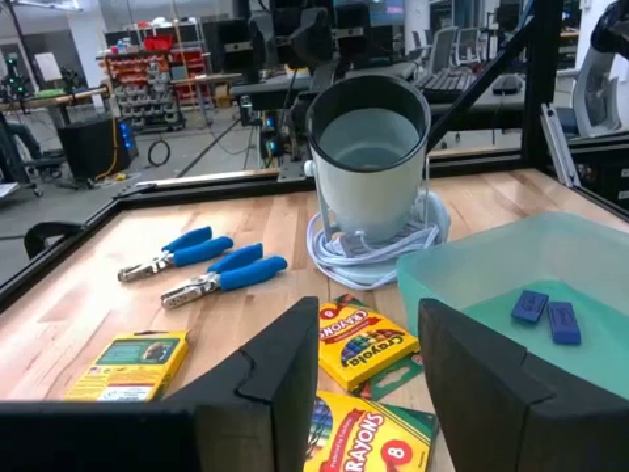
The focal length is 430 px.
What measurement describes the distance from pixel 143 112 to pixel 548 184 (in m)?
4.467

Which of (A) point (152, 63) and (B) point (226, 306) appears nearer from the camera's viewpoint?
(B) point (226, 306)

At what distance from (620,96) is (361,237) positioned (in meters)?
2.295

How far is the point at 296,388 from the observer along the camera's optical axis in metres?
0.076

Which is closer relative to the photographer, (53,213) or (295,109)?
(295,109)

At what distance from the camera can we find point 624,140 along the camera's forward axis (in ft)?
2.277

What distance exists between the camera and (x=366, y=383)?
12.10 inches

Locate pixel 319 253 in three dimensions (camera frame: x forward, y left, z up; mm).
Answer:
(468, -5, -20)

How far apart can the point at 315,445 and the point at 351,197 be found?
0.675 ft

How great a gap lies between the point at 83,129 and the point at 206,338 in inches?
143.29

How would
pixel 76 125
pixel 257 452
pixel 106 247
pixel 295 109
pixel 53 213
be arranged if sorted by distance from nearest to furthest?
pixel 257 452, pixel 106 247, pixel 295 109, pixel 53 213, pixel 76 125

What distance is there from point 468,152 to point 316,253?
1.446 ft

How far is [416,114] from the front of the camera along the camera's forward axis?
38.2 centimetres

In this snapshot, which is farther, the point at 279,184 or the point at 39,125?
the point at 39,125

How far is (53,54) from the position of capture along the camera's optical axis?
426.1 centimetres

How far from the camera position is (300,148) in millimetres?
788

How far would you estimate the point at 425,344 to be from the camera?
0.321 ft

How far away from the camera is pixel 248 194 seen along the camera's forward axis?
0.721 m

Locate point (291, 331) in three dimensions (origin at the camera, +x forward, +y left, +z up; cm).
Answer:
(8.5, 0.4, -1.9)

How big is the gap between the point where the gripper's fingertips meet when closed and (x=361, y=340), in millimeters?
236

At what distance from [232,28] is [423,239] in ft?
1.038

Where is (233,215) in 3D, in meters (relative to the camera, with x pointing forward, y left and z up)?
(0.644, 0.120, 0.030)

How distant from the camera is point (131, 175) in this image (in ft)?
11.492

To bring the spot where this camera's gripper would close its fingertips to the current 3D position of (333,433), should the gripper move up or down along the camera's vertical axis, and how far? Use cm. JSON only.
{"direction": "down", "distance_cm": 10.0}

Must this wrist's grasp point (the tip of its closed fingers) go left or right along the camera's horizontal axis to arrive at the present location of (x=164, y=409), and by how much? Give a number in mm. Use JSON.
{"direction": "left", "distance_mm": 27}

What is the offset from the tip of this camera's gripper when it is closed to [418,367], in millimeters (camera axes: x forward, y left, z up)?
(207, -65, -79)

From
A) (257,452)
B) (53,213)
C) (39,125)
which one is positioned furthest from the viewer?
(39,125)
